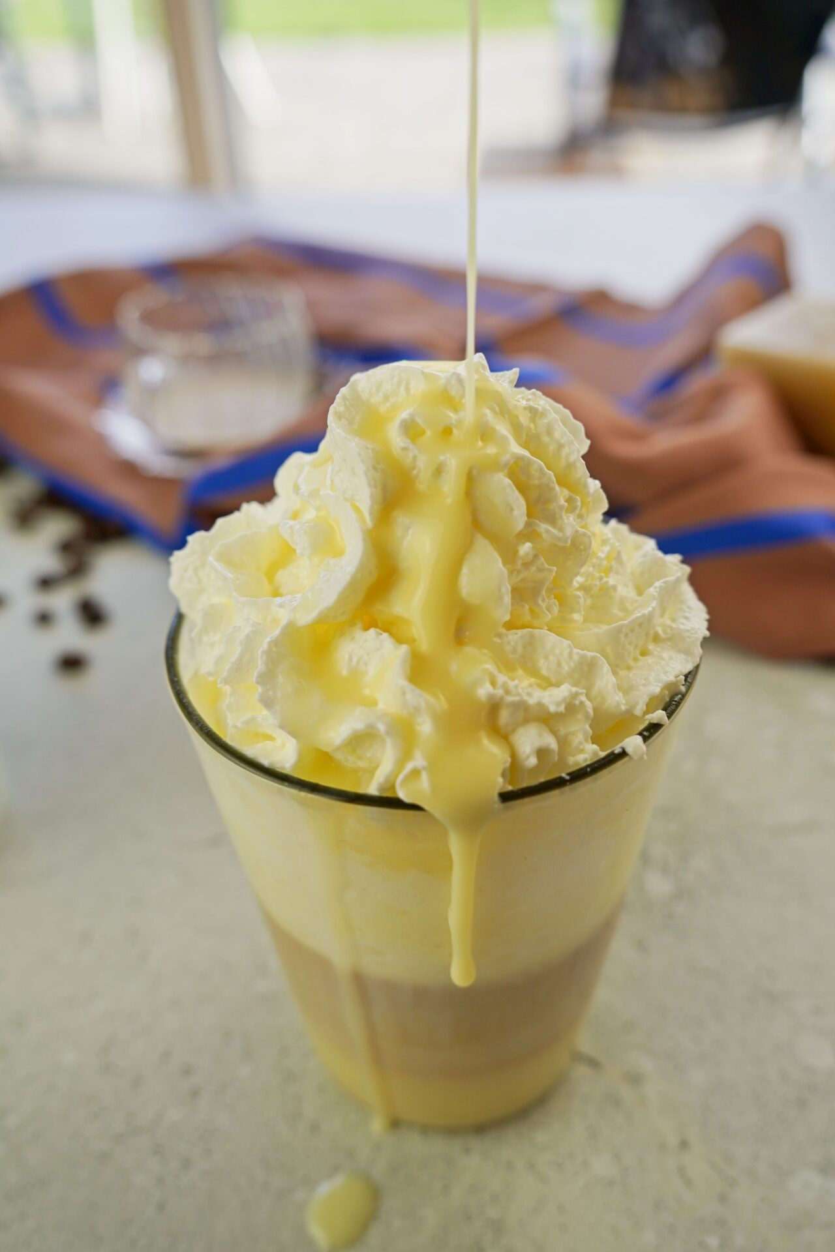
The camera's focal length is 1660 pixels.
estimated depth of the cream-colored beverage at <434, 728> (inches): 10.0
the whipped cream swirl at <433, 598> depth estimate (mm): 264
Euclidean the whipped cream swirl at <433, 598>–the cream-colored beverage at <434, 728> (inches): 0.9
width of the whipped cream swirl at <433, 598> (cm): 8.2
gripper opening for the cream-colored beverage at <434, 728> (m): 0.078
